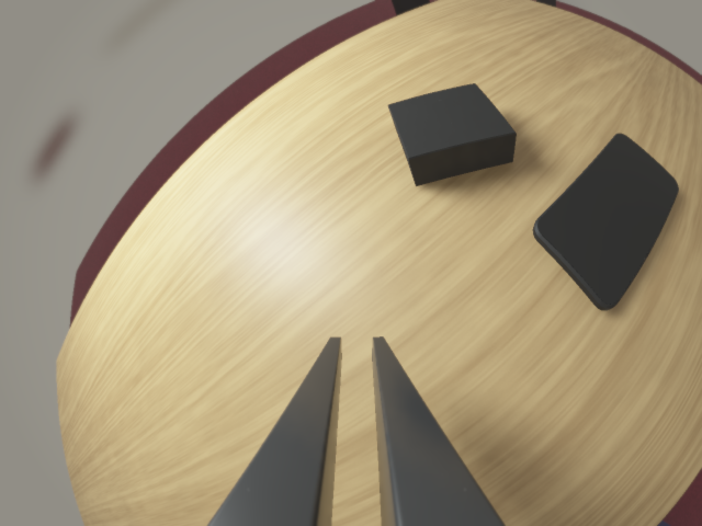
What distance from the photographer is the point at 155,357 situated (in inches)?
8.42

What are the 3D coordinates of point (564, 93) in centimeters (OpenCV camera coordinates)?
(20.0, -15.9, 16.6)

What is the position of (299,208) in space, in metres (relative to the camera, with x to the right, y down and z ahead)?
(-0.041, -0.043, 0.213)

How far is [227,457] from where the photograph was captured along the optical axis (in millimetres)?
149

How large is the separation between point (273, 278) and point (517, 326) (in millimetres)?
162

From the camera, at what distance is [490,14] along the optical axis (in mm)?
264

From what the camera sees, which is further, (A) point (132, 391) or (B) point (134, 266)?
(B) point (134, 266)

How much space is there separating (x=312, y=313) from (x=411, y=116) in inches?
5.99

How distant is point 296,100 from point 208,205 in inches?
6.64

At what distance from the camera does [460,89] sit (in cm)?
16.8

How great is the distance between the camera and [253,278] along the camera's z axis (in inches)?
7.93

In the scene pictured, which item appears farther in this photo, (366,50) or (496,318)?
(366,50)

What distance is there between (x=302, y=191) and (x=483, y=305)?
6.42 inches

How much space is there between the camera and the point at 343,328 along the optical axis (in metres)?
0.16

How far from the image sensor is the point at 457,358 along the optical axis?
0.13m

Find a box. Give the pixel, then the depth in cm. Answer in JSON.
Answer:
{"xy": [452, 133], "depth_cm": 15.3}

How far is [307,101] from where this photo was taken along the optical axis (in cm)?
28.6

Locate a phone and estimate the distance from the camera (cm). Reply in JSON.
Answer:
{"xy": [609, 220], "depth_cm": 11.3}

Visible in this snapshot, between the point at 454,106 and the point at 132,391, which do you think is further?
the point at 132,391
